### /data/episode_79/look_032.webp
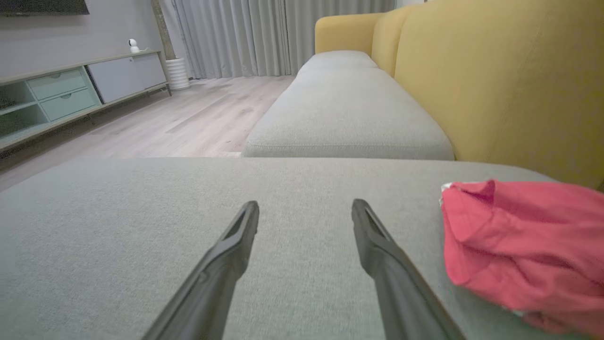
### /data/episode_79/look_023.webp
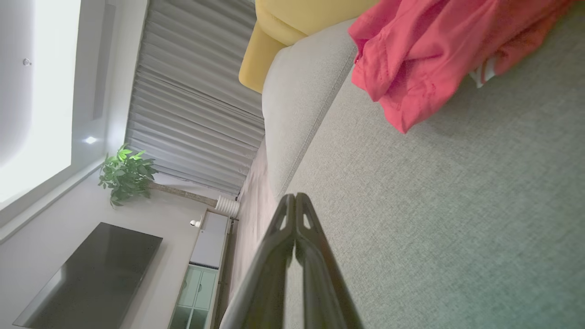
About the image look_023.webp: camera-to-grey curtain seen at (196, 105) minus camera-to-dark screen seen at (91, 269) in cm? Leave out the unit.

141.7

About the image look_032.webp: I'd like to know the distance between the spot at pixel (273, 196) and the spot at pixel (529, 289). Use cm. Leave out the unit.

26.8

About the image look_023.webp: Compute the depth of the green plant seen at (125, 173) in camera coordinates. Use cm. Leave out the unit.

311.3

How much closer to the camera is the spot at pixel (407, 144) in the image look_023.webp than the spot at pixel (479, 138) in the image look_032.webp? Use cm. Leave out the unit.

34.2

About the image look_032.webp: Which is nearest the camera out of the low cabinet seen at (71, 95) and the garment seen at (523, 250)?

garment

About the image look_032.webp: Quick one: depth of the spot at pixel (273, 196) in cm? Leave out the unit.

32.4

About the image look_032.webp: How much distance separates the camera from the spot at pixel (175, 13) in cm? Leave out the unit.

318.8

